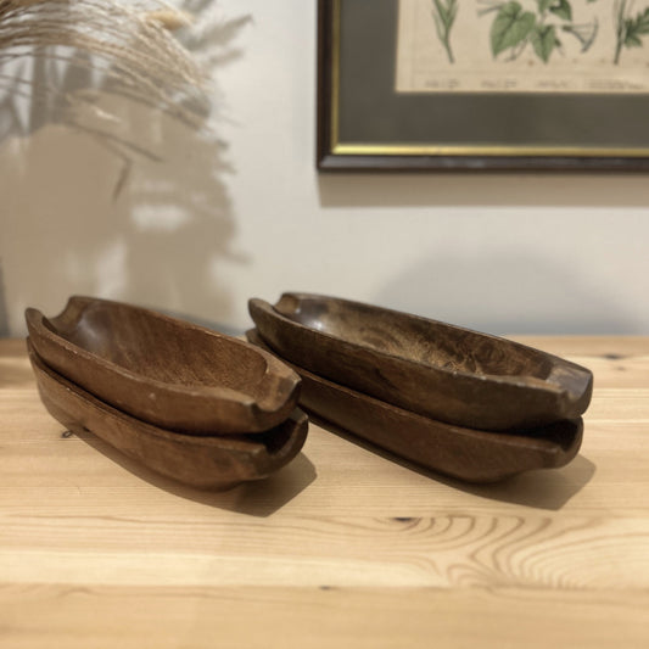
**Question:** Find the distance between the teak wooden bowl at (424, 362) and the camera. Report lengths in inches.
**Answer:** It's roughly 18.7 inches from the lens.

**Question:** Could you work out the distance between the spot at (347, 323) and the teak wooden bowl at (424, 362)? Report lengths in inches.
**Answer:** Around 4.5 inches.

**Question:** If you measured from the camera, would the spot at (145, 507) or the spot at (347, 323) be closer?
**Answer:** The spot at (145, 507) is in front.

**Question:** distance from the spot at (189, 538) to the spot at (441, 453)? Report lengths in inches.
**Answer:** My estimate is 6.1 inches.

